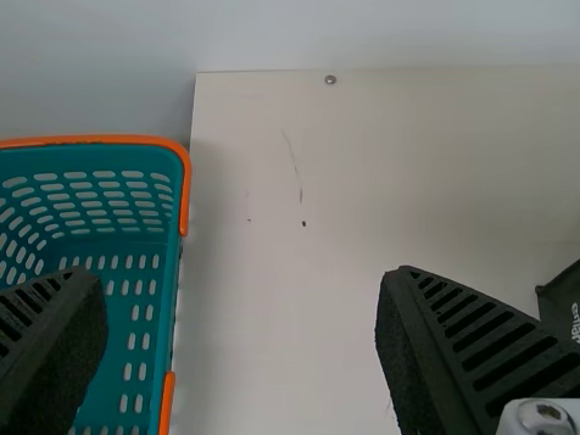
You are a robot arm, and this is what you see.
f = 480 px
Is it the point at (188, 189) or the point at (196, 145) that's farther from the camera?
point at (196, 145)
Next, the distance between the point at (295, 210) and the teal basket at (118, 343). In cm, please. Leave out the unit.
27.5
Is it the case that the point at (472, 72) lies farther from the camera than the point at (573, 232)?
yes
